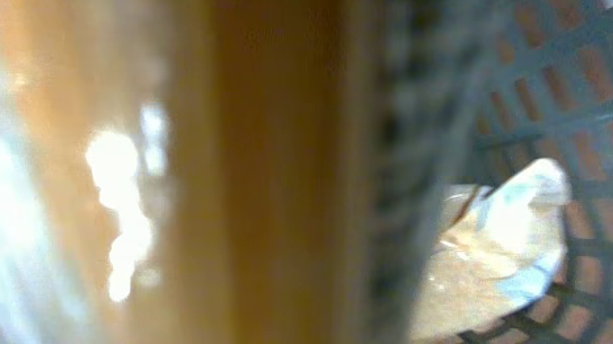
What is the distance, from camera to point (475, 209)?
245 mm

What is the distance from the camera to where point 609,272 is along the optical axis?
0.245 m

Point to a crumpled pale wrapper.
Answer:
(499, 240)

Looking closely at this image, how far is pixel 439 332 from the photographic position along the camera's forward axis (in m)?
0.260

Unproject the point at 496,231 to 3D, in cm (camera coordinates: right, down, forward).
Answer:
(10.2, 3.2, 24.3)

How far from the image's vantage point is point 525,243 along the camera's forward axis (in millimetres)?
243

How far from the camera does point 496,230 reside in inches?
9.57

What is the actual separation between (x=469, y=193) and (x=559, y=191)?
0.044 meters

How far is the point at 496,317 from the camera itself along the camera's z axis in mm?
255

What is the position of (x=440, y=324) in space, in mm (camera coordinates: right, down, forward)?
(76, 88, 258)

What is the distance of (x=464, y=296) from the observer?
25.4cm

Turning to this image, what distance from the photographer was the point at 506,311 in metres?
0.254
